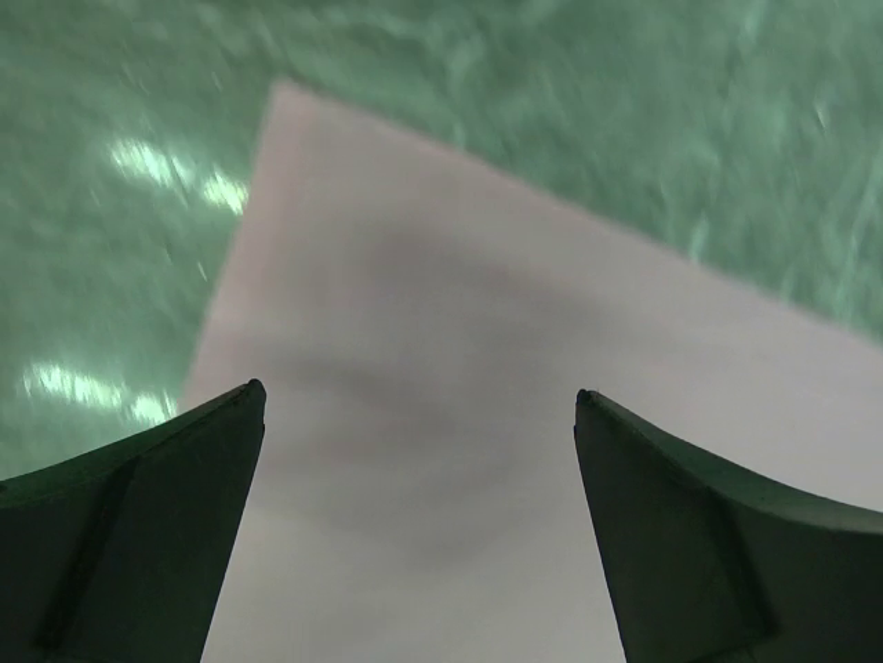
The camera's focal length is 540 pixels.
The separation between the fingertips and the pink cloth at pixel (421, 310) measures 94 mm.
